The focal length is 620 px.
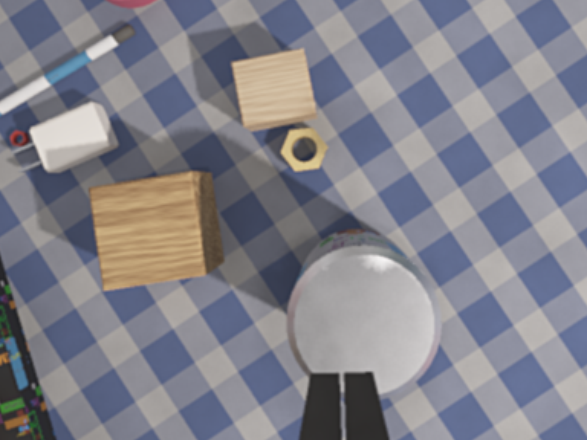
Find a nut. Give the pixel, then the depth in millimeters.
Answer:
(294,139), 387 millimeters

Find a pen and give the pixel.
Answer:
(46,80)

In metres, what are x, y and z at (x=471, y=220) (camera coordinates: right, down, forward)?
(0.116, 0.000, 0.395)

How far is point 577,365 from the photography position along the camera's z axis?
0.40m

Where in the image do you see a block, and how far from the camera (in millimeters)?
(274, 90), 363 millimeters

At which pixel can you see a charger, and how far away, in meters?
(71, 138), 0.391 meters

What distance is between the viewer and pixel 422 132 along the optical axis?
1.293ft

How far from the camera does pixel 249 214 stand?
0.41 meters

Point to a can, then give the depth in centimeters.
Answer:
(364, 312), 29.4 centimeters

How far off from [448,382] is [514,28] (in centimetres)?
23.4

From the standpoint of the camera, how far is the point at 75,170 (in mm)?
412

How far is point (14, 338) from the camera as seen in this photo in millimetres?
409

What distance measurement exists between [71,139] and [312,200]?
0.16 meters

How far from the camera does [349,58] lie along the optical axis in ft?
1.29

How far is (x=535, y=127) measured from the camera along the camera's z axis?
15.29 inches

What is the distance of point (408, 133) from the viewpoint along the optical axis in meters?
0.40

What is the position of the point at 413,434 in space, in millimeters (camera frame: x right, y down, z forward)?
(78, 137, 407)
